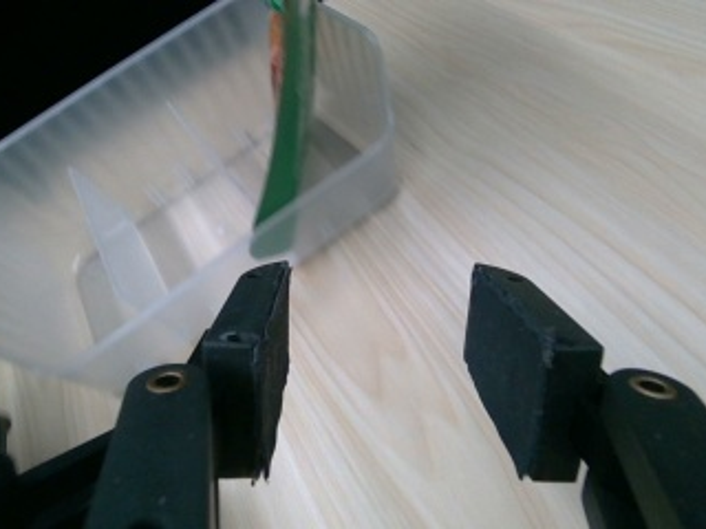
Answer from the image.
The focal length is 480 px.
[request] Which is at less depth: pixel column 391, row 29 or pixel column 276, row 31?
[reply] pixel column 276, row 31
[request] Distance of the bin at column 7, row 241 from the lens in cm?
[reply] 28.6
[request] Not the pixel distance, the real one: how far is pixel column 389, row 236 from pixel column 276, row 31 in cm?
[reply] 13.0
